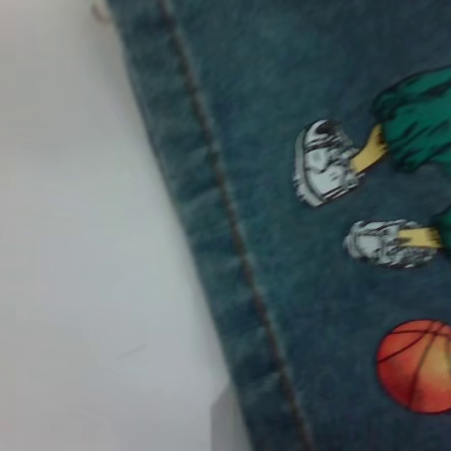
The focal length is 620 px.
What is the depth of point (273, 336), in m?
0.189
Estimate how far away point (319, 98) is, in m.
0.185
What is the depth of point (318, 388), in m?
0.188
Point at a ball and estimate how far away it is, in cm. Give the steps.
Location: (426, 359)
Opposite edges: (426, 320), (426, 412)
Size in pixels = 412 − 320 = 92 px
Actual size ≈ 2.7 cm
Distance = focal length × actual size ÷ size in pixels = 620 × 2.7 ÷ 92 = 18.2 cm
